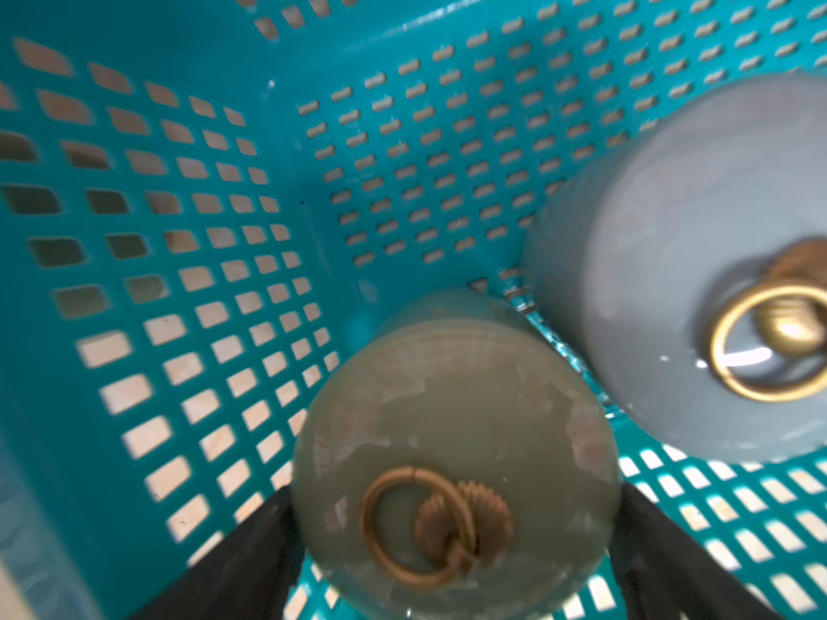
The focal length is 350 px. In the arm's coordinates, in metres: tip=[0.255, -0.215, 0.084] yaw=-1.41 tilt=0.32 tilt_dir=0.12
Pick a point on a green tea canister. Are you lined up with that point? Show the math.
Green tea canister: pixel (453, 429)
Going straight down, the gripper lands at: (454, 503)
Error right in the picture ≈ 0.000 m
Error up in the picture ≈ 0.028 m
Picture right, in the arm's axes = (cos(yaw), sin(yaw)) = (cos(-1.41), sin(-1.41)) = (0.160, -0.987)
Picture up, in the arm's axes = (-sin(yaw), cos(yaw)) = (0.987, 0.160)
Move = error right · picture right + error up · picture up = 0.000 · (0.160, -0.987) + 0.028 · (0.987, 0.160) = (0.028, 0.004) m
Target = tip + move = (0.255, -0.215) + (0.028, 0.004) = (0.283, -0.211) m
Length of the move = √(0.028² + 0.004²) = 0.028 m
Lined up (within 0.02 m)? 0.028 ≥ 0.02, so no
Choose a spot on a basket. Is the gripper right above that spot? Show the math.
Basket: pixel (179, 177)
Going straight down, the gripper lands at: (454, 503)
Error right in the picture ≈ -0.083 m
Error up in the picture ≈ 0.084 m
Picture right, in the arm's axes = (cos(yaw), sin(yaw)) = (cos(-1.41), sin(-1.41)) = (0.160, -0.987)
Picture up, in the arm's axes = (-sin(yaw), cos(yaw)) = (0.987, 0.160)
Move = error right · picture right + error up · picture up = -0.083 · (0.160, -0.987) + 0.084 · (0.987, 0.160) = (0.070, 0.095) m
Target = tip + move = (0.255, -0.215) + (0.070, 0.095) = (0.325, -0.120) m
Length of the move = √(0.070² + 0.095²) = 0.118 m
Lined up (within 0.02 m)? 0.118 ≥ 0.02, so no
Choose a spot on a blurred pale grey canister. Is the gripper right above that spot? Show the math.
Blurred pale grey canister: pixel (731, 215)
Going straight down, the gripper lands at: (454, 503)
Error right in the picture ≈ 0.054 m
Error up in the picture ≈ 0.070 m
Picture right, in the arm's axes = (cos(yaw), sin(yaw)) = (cos(-1.41), sin(-1.41)) = (0.160, -0.987)
Picture up, in the arm's axes = (-sin(yaw), cos(yaw)) = (0.987, 0.160)
Move = error right · picture right + error up · picture up = 0.054 · (0.160, -0.987) + 0.070 · (0.987, 0.160) = (0.078, -0.042) m
Target = tip + move = (0.255, -0.215) + (0.078, -0.042) = (0.333, -0.257) m
Length of the move = √(0.078² + (-0.042)²) = 0.089 m
Lined up (within 0.02 m)? 0.089 ≥ 0.02, so no
